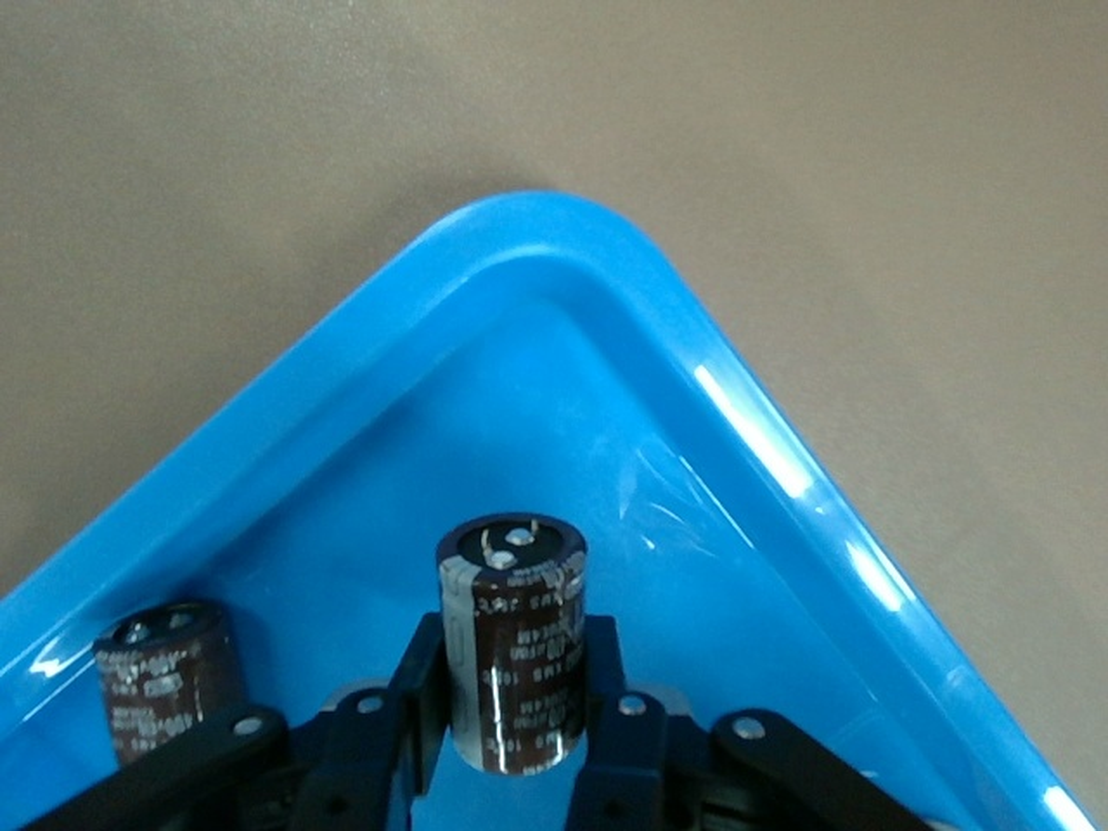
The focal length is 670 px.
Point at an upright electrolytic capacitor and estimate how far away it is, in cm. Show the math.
Pixel: (511, 644)
Edges: (511, 513), (511, 774)
Apparent size = 774 − 513 = 261 px
True size ≈ 5.2 cm
Depth = focal length × true size ÷ apparent size = 670 × 5.2 ÷ 261 = 13.3 cm
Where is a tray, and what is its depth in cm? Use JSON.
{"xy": [764, 449], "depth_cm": 15.3}
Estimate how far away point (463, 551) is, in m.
0.13
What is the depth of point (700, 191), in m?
0.17
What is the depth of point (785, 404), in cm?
18.6
